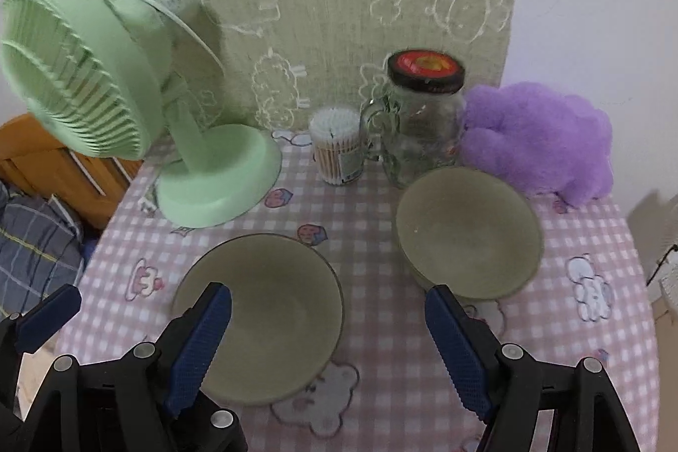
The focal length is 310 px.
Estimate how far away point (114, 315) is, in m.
0.267
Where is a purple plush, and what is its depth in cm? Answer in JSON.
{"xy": [536, 135], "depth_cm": 27.1}
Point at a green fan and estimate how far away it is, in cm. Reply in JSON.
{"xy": [96, 90], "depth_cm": 14.6}
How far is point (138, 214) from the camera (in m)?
0.355
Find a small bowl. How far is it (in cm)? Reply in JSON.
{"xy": [470, 235], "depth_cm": 25.6}
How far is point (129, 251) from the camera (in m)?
0.319
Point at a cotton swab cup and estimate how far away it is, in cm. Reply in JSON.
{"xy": [338, 150], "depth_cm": 31.1}
